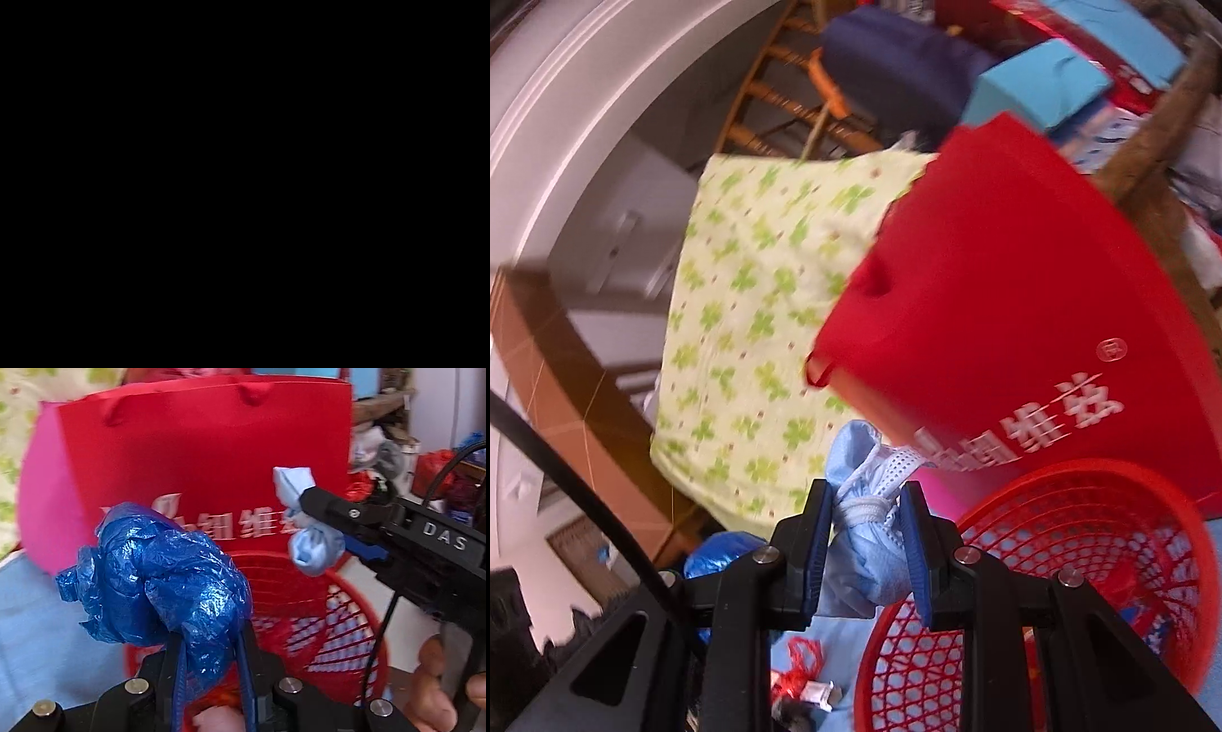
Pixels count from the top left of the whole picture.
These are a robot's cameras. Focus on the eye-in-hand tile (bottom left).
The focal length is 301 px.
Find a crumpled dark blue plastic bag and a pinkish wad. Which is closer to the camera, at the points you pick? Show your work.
Crumpled dark blue plastic bag: pixel (154, 583), depth ≈ 11.4 cm
Pinkish wad: pixel (222, 729), depth ≈ 26.0 cm
Compare the depths: 11.4 < 26.0
Closer: crumpled dark blue plastic bag
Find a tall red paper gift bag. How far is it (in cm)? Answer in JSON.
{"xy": [208, 461], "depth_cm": 28.2}
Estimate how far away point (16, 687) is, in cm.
34.7
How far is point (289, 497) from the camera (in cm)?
19.2
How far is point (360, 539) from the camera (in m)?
0.152
